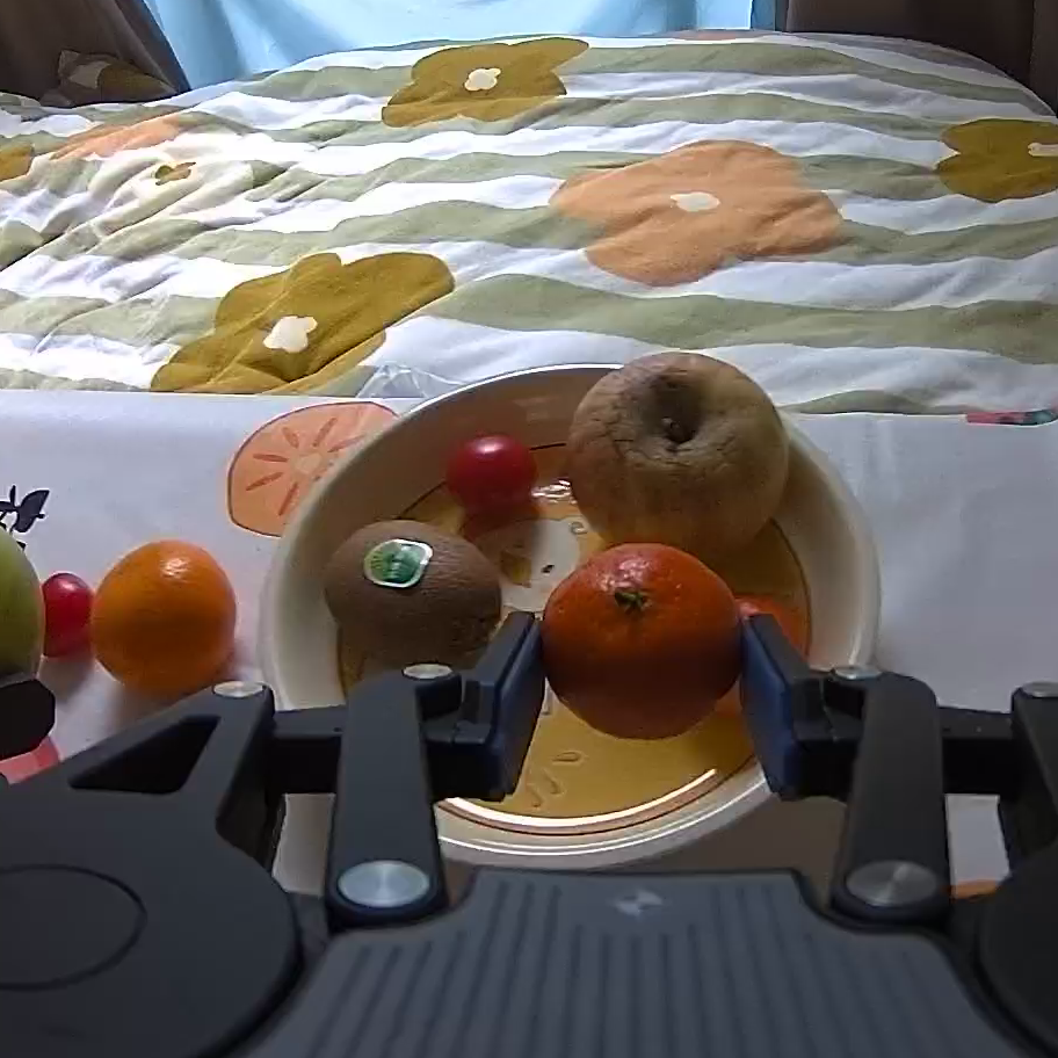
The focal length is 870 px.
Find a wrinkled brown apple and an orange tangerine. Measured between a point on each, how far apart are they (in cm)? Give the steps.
Wrinkled brown apple: at (678, 454), depth ≈ 26.6 cm
Orange tangerine: at (643, 639), depth ≈ 12.5 cm
Gap across the image ≈ 2.6 cm
Depth gap = 26.6 − 12.5 = 14.1 cm
Distance = √(gap across the image² + depth gap²) = √(2.6² + 14.1²) = 14.3 cm
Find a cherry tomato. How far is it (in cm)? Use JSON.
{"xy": [69, 613], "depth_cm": 28.2}
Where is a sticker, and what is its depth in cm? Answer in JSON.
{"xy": [398, 562], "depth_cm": 26.2}
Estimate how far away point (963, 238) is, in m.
0.777
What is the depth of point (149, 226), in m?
0.939
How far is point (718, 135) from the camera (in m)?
0.960
